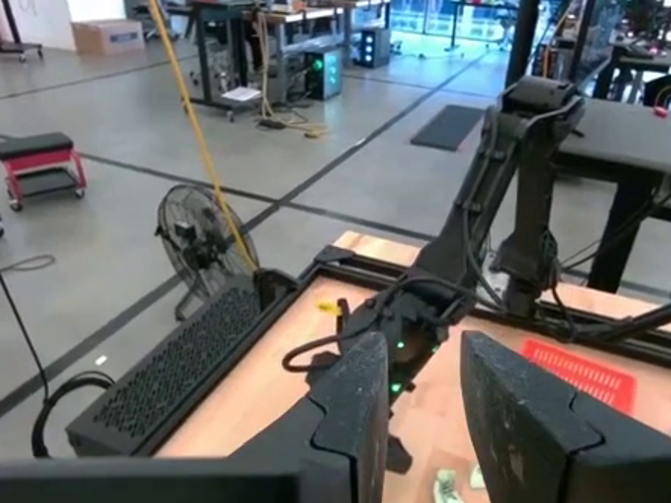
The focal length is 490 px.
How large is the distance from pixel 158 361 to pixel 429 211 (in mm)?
2336

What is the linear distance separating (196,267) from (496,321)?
4.912ft

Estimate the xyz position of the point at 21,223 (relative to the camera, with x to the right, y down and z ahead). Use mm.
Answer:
(-1772, -157, 2914)

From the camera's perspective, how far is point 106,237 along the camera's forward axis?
109.96 inches

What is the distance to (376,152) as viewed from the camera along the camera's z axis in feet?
13.31

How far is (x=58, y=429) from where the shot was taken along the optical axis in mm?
1500

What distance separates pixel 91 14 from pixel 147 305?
5202mm

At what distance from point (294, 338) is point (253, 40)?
4908 millimetres

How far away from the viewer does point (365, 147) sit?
4165 mm

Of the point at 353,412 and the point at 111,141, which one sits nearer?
the point at 353,412

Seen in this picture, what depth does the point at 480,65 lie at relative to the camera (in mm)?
6254

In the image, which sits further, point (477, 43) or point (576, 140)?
point (477, 43)

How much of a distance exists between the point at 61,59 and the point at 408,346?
6.87 metres

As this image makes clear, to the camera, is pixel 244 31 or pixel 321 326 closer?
pixel 321 326

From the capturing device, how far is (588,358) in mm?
739

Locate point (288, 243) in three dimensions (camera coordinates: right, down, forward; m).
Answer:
(-0.260, -0.046, 2.815)

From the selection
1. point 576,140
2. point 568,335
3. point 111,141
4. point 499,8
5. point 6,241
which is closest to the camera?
point 568,335

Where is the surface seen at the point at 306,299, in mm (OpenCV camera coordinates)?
(-49, 84, 869)

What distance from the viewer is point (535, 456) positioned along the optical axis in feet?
0.21

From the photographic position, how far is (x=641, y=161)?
113.9 centimetres

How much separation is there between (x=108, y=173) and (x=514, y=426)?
12.705ft

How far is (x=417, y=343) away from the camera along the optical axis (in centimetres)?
51.6

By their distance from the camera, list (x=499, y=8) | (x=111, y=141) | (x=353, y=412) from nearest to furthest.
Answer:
1. (x=353, y=412)
2. (x=111, y=141)
3. (x=499, y=8)
